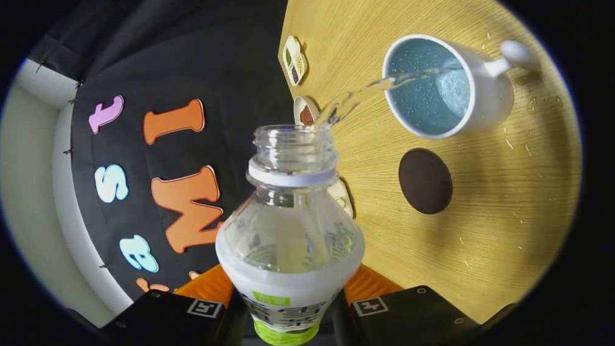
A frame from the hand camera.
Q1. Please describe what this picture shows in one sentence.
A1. A gripper holds a clear plastic bottle while liquid streams between its mouth and a tilted white mug with a blue interior, above a wooden surface.

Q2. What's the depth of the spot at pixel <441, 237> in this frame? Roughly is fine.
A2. Around 24 cm.

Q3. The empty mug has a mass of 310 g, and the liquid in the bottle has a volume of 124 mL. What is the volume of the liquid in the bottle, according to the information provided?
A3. The liquid in the bottle has a volume of 124 mL.

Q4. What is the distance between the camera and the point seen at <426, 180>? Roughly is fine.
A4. It's roughly 26 cm from the lens.

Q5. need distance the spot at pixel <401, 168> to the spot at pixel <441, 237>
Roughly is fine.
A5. About 14 cm.

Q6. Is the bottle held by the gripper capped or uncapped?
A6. Uncapped

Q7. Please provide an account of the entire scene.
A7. A wide-angle view shows a gripper with orange fingers holding an open plastic bottle, with a stream of liquid running between the bottle and a white mug that is blue inside. A light wooden surface with a dark brown oval object on it lies to the right. To the left, colourful letters are displayed on a black backdrop, next to a pale wall.

